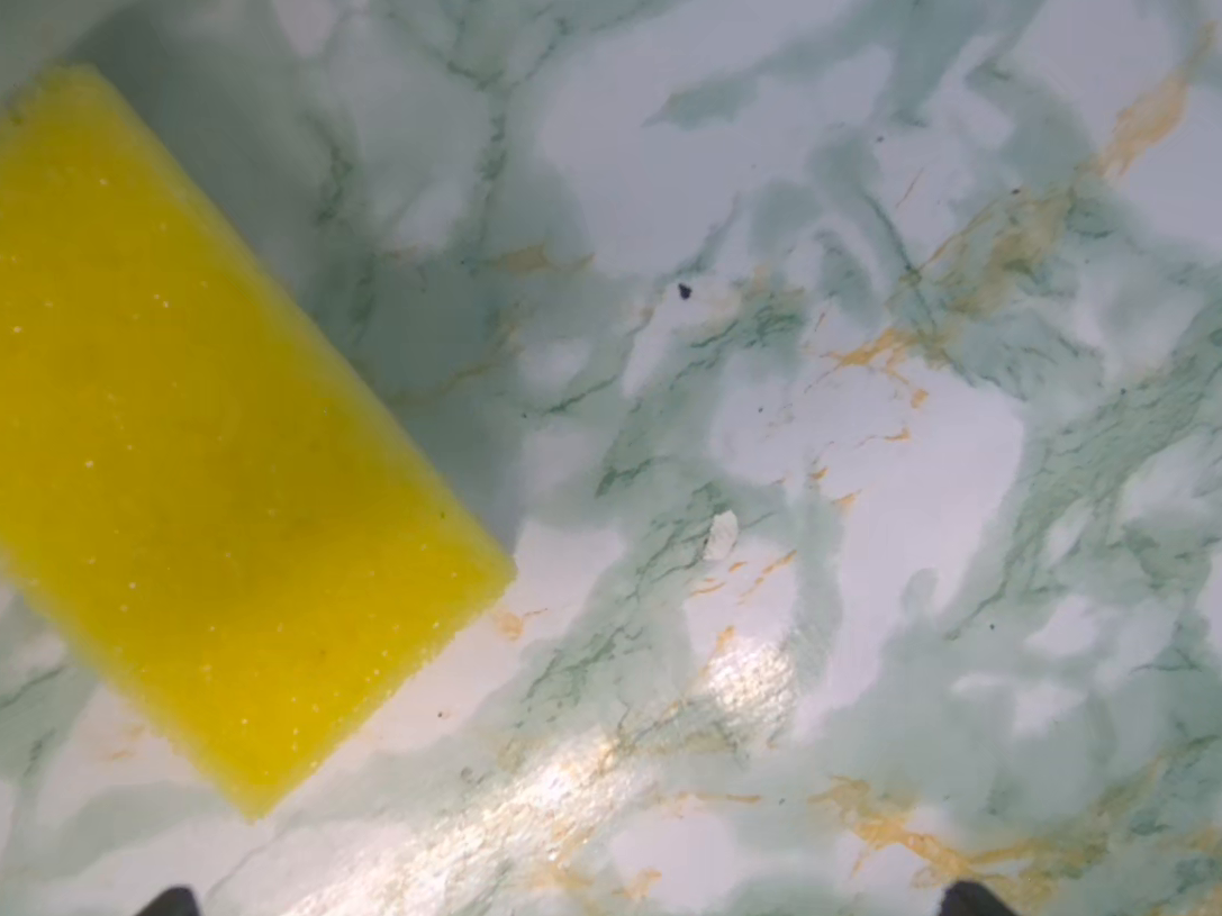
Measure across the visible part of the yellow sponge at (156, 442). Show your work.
Physical span ≈ 6.8 cm
Endpoints: (10, 577), (299, 311)
Apparent span = √((299 − 10)² + (577 − 311)²) = 393 px
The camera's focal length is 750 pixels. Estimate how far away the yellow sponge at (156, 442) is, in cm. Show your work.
Distance = focal length × physical span ÷ apparent span = 750 × 6.8 ÷ 393 = 13.0 cm
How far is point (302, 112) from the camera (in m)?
0.15
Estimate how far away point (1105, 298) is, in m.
0.17
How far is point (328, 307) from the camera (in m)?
0.15
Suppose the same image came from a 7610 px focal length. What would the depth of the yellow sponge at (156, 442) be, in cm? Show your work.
Distance = focal length × physical span ÷ apparent span = 7610 × 6.8 ÷ 393 = 131.7 cm
